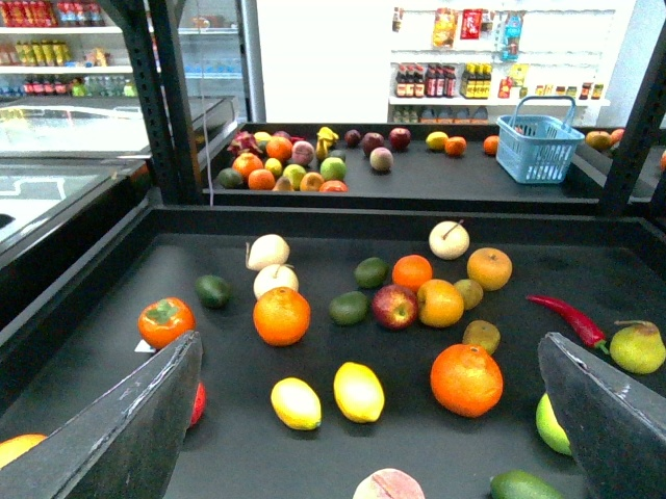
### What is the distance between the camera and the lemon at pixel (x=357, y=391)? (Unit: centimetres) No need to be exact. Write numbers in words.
fifty-eight centimetres

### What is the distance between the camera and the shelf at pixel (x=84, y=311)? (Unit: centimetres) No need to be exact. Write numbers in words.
seventy-nine centimetres

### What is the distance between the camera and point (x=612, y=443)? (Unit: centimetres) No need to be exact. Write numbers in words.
eight centimetres

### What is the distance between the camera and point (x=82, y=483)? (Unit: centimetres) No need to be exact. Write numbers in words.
six centimetres

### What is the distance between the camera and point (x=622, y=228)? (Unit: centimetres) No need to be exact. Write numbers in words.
ninety-nine centimetres

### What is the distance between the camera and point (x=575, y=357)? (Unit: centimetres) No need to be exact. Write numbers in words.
nine centimetres

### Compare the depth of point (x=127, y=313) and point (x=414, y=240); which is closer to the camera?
point (x=127, y=313)

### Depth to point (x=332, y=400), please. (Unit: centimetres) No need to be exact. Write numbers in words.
sixty-three centimetres

